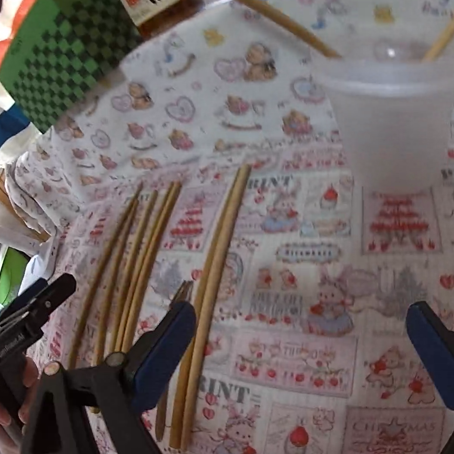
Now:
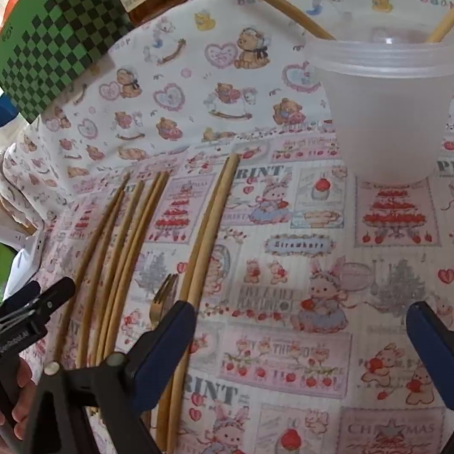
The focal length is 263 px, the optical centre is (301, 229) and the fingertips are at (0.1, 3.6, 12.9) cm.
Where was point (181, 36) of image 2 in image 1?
[191, 50]
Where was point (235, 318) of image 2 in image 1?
[248, 322]
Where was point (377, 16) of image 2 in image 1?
[380, 28]
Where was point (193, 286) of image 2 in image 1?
[207, 292]
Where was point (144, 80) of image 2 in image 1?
[155, 92]
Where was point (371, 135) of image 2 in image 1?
[376, 148]
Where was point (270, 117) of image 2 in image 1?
[279, 128]
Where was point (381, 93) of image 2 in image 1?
[384, 110]
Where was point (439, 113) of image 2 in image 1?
[441, 126]
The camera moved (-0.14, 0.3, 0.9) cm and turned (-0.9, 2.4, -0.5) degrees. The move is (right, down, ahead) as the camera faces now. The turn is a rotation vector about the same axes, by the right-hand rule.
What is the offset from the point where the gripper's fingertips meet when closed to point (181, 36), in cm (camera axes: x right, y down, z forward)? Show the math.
In image 1: (191, 50)
Lens distortion: too large to triangulate
Depth by eye ≈ 15.3 cm
Right of the camera ≈ -9.6 cm
Down from the camera ≈ -15.5 cm
From the fingertips = (right, down, depth) - fingertips = (-9.6, -15.5, 15.3) - (0.1, 3.6, 12.9) = (-9.7, -19.1, 2.4) cm
If I closed now, would that point be between the fingertips? no
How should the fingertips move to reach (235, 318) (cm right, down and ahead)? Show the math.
In image 1: (248, 322)
Lens distortion: small
With the camera's turn undone = (248, 322) rotated by (0.9, -2.4, 0.5) degrees = (236, 318)
Shift in x = 236 - 235 = 1 px, too small to triangulate
Depth by eye ≈ 14.7 cm
Right of the camera ≈ -3.9 cm
Down from the camera ≈ 5.3 cm
From the fingertips = (right, down, depth) - fingertips = (-3.9, 5.3, 14.7) - (0.1, 3.6, 12.9) = (-4.0, 1.7, 1.8) cm
If I closed now, would that point be between the fingertips? no
